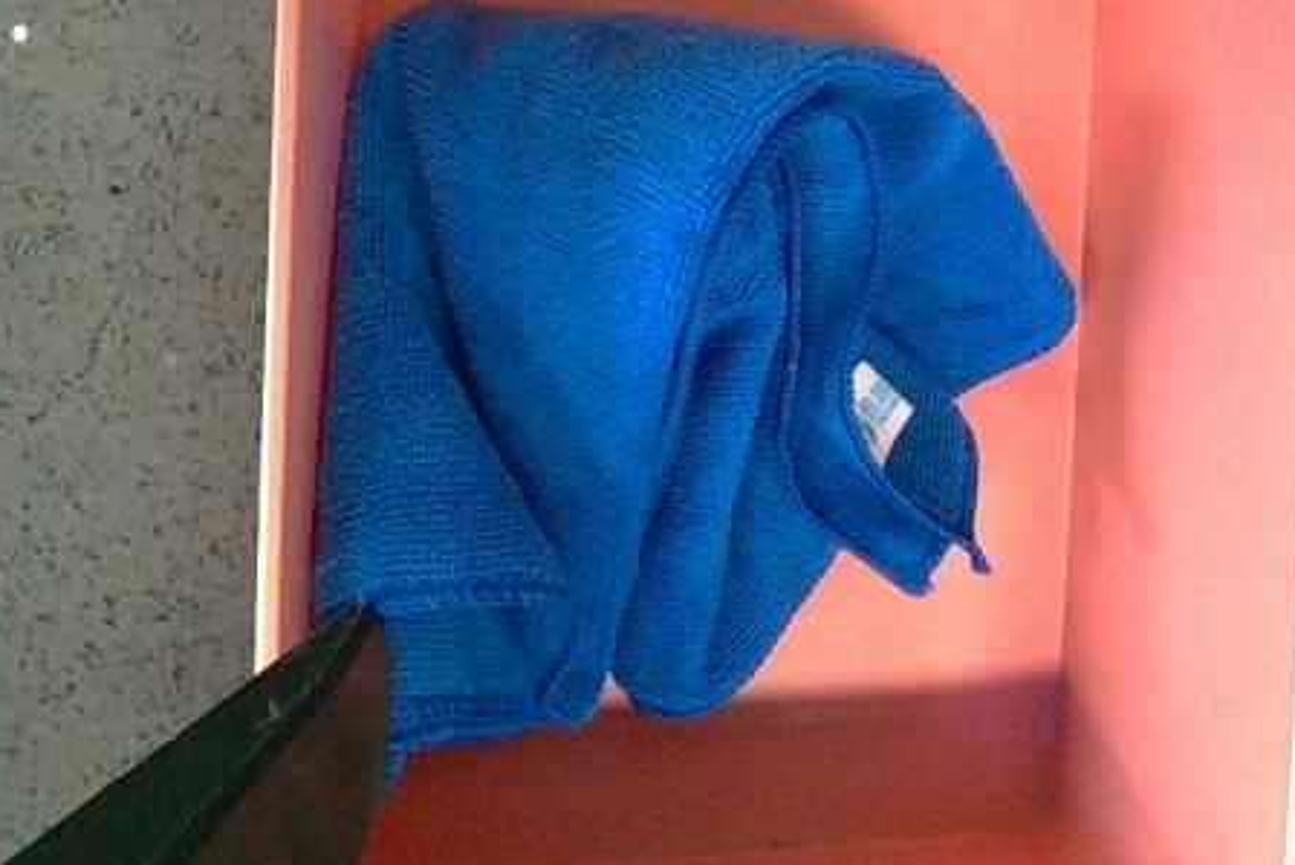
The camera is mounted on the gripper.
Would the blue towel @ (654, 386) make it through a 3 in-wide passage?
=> No.
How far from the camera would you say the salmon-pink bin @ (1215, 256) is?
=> Looks like 29.9 cm.
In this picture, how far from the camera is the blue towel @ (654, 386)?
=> About 26.1 cm from the camera.
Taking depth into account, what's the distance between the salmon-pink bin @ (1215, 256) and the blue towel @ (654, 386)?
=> About 15.1 cm.
